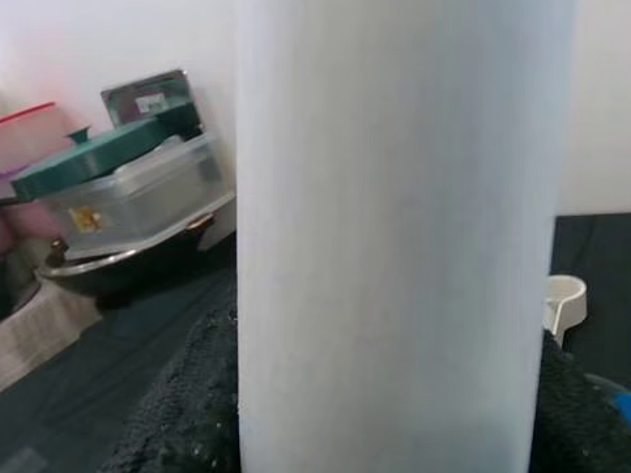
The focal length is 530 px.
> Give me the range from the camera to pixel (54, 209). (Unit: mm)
About 978 mm from the camera.
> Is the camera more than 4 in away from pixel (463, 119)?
No
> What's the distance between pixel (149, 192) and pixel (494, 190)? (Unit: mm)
Roughly 892 mm.
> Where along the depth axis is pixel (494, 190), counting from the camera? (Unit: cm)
Its depth is about 5.8 cm.
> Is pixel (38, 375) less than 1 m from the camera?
Yes
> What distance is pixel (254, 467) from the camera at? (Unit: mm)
Around 60 mm.
